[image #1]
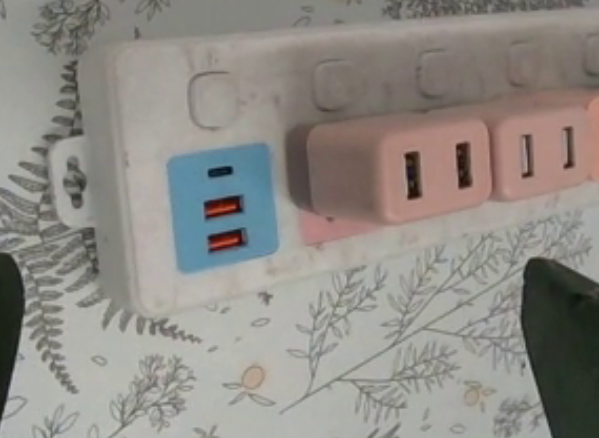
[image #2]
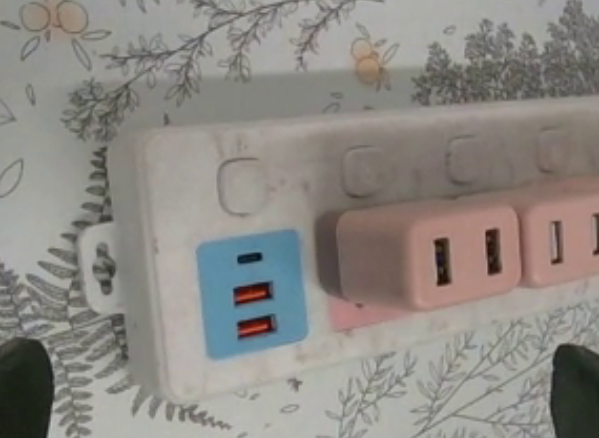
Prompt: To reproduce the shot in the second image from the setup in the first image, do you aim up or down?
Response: up

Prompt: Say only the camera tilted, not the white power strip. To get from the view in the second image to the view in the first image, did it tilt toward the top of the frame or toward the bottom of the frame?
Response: toward the bottom of the frame

